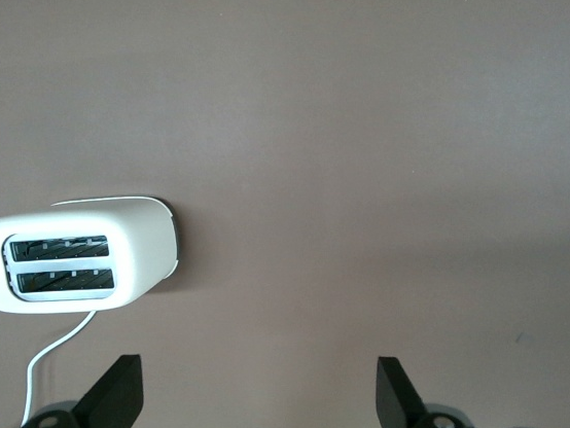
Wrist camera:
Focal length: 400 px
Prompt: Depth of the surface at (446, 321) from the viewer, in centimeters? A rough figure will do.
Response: 63

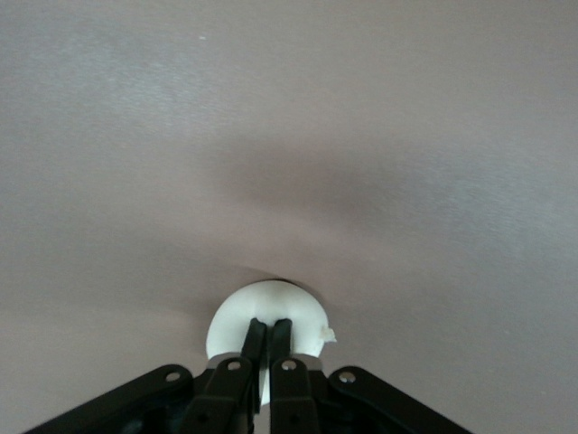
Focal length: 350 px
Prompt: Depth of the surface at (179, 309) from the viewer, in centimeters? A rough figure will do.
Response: 18

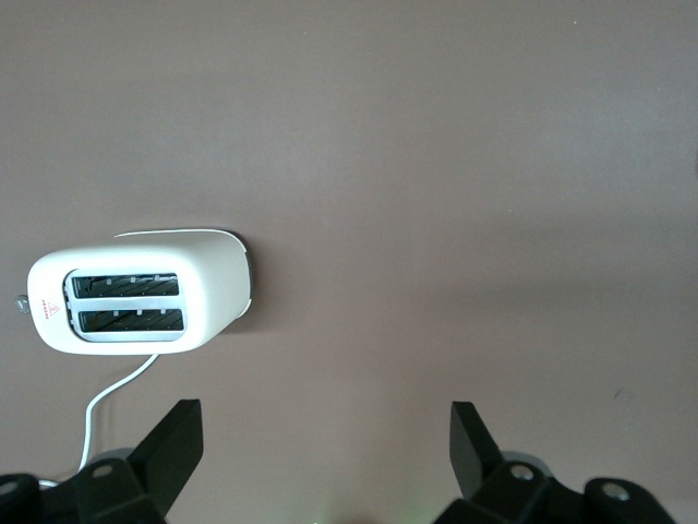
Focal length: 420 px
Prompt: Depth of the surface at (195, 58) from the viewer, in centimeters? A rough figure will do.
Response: 58

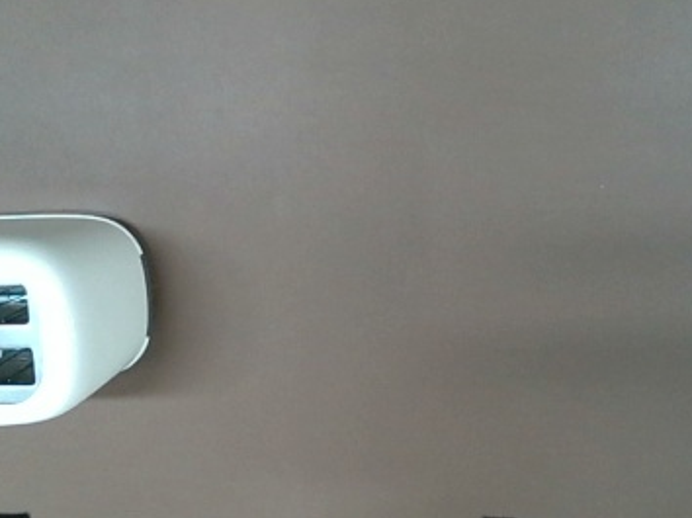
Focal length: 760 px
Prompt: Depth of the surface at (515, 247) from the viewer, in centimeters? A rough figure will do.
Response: 62

